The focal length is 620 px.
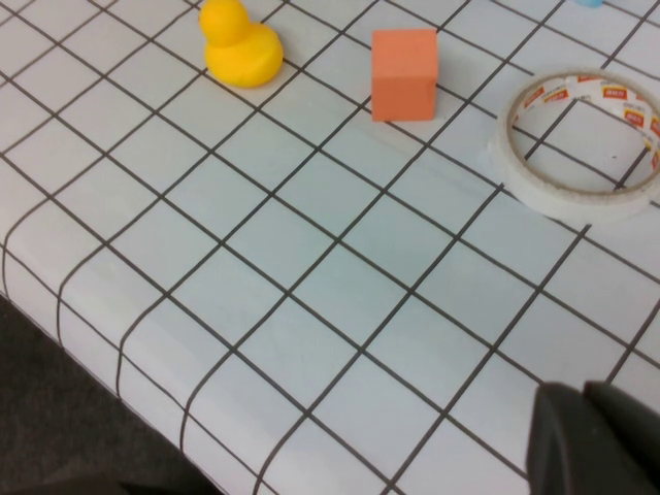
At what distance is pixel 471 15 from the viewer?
40.2 cm

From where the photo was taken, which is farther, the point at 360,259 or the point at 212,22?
the point at 212,22

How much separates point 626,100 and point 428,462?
22.9 cm

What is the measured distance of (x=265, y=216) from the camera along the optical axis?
340 mm

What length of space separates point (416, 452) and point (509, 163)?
0.513ft

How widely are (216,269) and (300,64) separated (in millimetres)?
150

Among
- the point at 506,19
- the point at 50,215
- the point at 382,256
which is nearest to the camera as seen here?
the point at 382,256

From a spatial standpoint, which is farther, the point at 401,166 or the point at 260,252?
the point at 401,166

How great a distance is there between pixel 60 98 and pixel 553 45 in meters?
0.31

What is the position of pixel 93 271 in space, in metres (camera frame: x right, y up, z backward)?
(-0.120, -0.009, -0.329)

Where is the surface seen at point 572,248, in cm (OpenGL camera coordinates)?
(12.8, 0.3, -32.0)

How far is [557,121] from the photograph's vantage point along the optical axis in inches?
14.11

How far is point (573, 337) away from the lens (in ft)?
0.98

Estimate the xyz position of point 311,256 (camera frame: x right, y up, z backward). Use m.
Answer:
(-0.005, -0.001, -0.327)

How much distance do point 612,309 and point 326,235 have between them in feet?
0.48

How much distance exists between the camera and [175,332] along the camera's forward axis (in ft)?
1.02

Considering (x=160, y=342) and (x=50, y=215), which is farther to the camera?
(x=50, y=215)

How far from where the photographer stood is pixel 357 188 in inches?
13.60

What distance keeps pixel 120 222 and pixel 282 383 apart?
0.13 metres

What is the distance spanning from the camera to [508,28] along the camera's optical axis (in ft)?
1.30

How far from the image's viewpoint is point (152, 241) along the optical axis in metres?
0.34

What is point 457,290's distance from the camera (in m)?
0.31

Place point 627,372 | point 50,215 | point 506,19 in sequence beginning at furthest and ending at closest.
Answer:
point 506,19 → point 50,215 → point 627,372
